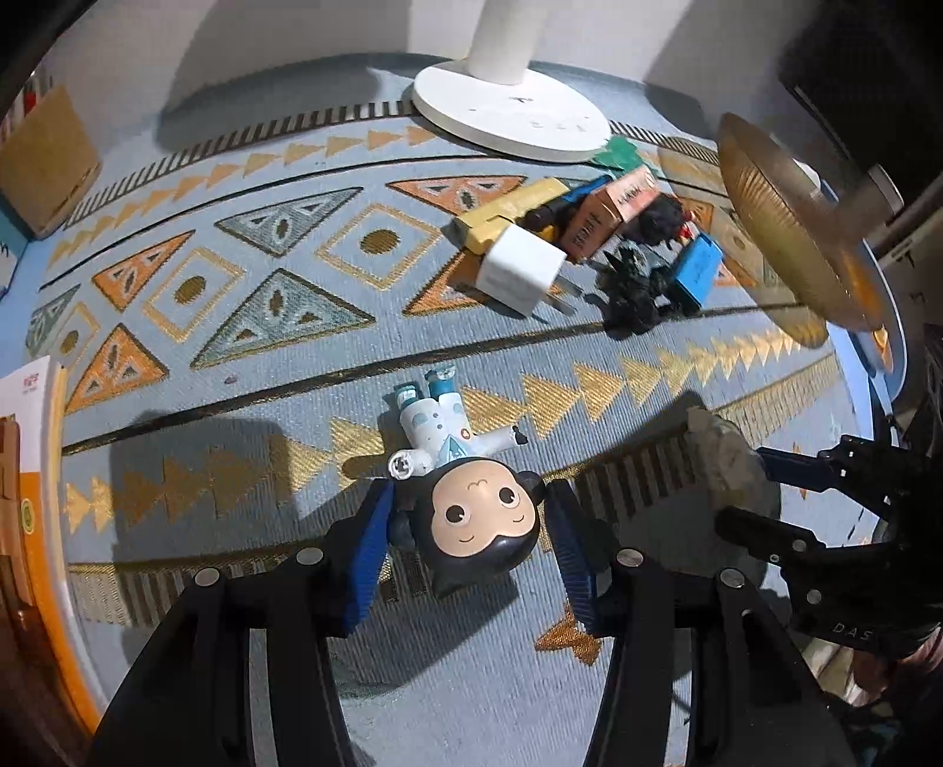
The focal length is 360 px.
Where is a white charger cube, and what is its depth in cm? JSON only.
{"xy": [522, 265], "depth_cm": 13.9}
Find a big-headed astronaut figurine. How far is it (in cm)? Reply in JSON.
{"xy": [472, 520], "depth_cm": 9.6}
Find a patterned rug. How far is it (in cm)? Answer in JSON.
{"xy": [240, 297], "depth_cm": 14.0}
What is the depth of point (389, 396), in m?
0.14
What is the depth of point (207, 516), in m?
0.11
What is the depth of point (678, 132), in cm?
29.2
